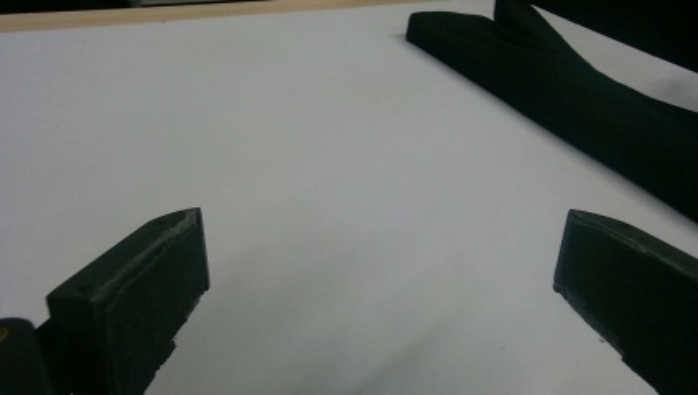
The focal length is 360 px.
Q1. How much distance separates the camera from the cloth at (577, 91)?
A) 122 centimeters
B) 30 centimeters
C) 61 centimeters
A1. B

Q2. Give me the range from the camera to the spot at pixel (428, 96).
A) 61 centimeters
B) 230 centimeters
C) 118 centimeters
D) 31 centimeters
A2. D

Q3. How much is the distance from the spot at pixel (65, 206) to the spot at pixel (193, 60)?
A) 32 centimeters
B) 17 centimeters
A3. B

